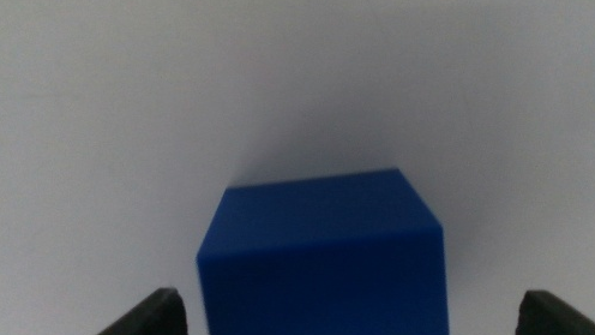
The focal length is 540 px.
Estimate the distance between the camera and the blue cube at column 324, row 286. Answer in a sentence.
Answer:
The camera is separated from the blue cube at column 324, row 286 by 11.8 cm.
The surface at column 313, row 237 and the surface at column 456, row 274: how much farther off is the second one? Answer in a sentence.
Answer:
The depth gap between the surface at column 313, row 237 and the farther surface at column 456, row 274 is 5.3 cm.
Say which is nearer to the lens: the surface at column 236, row 217 or the surface at column 227, row 306. Answer in a sentence.
Answer:
Weighing the surface at column 236, row 217 against the surface at column 227, row 306 for camera distance, the nearer is the surface at column 227, row 306.
So how far is the surface at column 200, row 225 from the blue cube at column 324, row 286? Answer in a sentence.
Answer:
The distance separating the surface at column 200, row 225 and the blue cube at column 324, row 286 is roughly 6.8 cm.
At what distance from the camera does the surface at column 305, row 303 appear? Answer in a sentence.
Answer:
The surface at column 305, row 303 is at a depth of 11.9 cm.
Is the surface at column 517, row 300 less than 40 cm from the camera? Return a boolean.
Answer:
True
From the camera, how far is the surface at column 200, row 225? Answer in a sentence.
Answer:
The surface at column 200, row 225 lies at roughly 17.6 cm from the camera.
